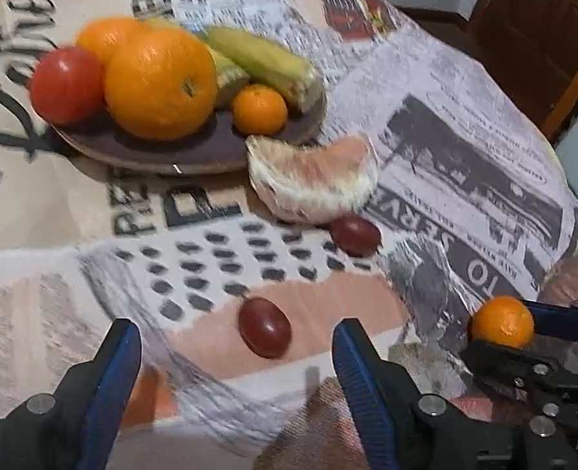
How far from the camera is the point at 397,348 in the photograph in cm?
18.3

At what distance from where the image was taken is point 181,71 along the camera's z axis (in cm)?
19.0

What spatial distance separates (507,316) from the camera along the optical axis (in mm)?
186

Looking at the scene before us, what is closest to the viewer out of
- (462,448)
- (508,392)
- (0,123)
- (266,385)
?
(462,448)

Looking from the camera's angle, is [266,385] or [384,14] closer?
[266,385]

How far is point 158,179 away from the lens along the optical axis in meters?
0.216

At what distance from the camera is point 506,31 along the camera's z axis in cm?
165.2

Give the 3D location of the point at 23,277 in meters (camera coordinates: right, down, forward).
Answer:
(-0.130, 0.022, 0.164)

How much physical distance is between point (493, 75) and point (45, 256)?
81.00 inches

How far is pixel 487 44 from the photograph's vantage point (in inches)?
70.58

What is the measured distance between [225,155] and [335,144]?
7.1 cm

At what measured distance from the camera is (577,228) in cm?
27.7

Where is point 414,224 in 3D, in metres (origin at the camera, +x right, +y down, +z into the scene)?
(0.079, -0.006, 0.240)

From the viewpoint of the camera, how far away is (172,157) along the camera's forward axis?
0.212 metres

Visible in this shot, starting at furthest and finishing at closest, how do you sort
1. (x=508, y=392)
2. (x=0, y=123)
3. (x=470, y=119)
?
1. (x=470, y=119)
2. (x=0, y=123)
3. (x=508, y=392)

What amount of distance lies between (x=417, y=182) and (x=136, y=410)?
22.2 centimetres

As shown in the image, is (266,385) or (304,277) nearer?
(266,385)

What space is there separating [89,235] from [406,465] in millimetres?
182

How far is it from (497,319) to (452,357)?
0.103ft

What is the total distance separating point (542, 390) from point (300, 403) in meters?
0.108

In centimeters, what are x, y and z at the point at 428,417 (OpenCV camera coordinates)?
(3.2, 4.0, 7.7)

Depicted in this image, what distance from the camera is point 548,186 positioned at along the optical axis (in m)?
0.297

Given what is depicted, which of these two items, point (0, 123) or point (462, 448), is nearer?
point (462, 448)
